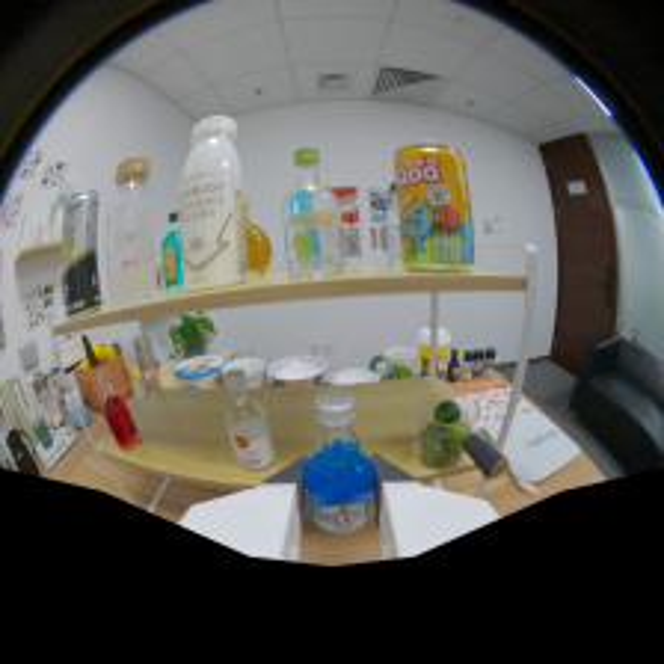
1. Find the depth of the blue bottle at pixel (339, 472). (Unit: millimetres) Roughly is fine.
103
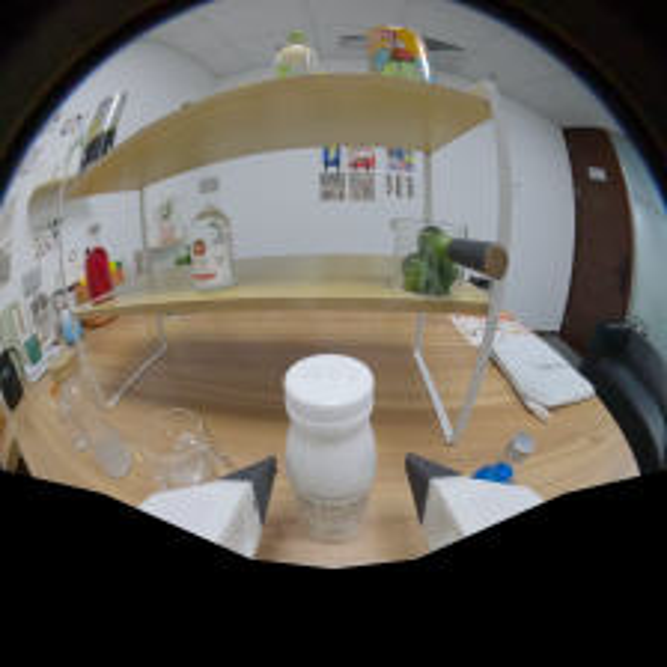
2. Find the depth of the white pouch at pixel (537, 367). (Unit: millimetres) Roughly is fine.
327
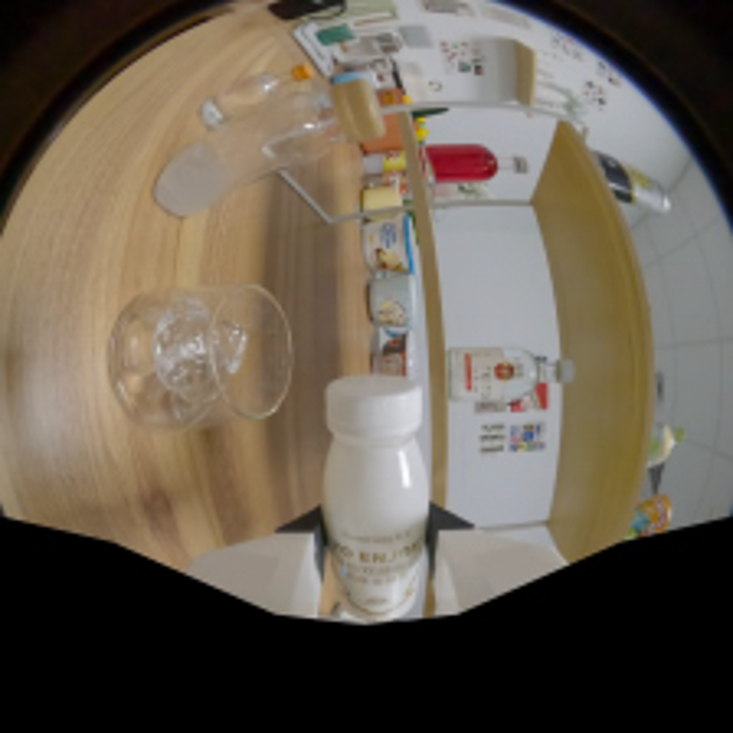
3. Find the depth of the white bottle at pixel (377, 492). (Unit: millimetres) Roughly is fine.
96
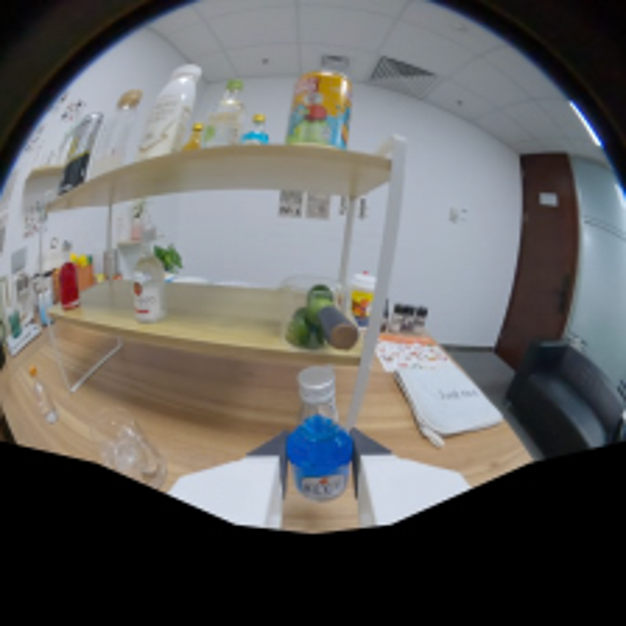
4. Find the depth of the wooden table at pixel (210, 406). (Unit: millimetres) Roughly is fine.
334
